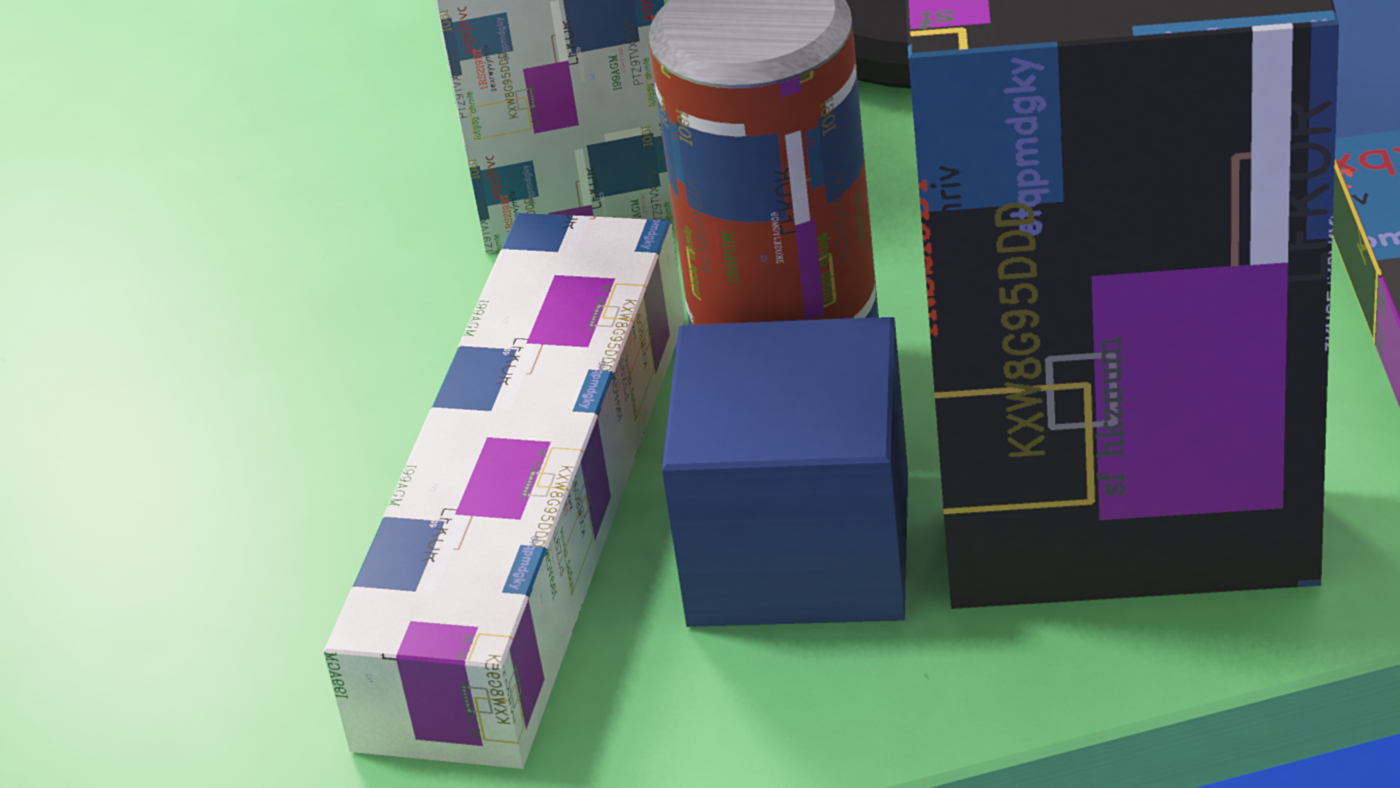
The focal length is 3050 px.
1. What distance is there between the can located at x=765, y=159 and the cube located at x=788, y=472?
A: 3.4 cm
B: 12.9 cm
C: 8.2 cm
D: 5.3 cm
C
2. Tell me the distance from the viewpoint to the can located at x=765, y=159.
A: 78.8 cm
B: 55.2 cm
A
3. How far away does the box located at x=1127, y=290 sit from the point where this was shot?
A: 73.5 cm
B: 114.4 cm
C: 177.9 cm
A
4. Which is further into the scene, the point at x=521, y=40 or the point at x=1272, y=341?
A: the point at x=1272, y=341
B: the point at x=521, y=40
B
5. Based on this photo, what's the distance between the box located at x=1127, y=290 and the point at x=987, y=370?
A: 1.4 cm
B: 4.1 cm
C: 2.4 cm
B
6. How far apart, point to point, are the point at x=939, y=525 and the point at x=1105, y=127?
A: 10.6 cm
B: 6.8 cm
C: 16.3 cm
C
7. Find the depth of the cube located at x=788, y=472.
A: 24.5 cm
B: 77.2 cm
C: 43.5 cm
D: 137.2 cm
B
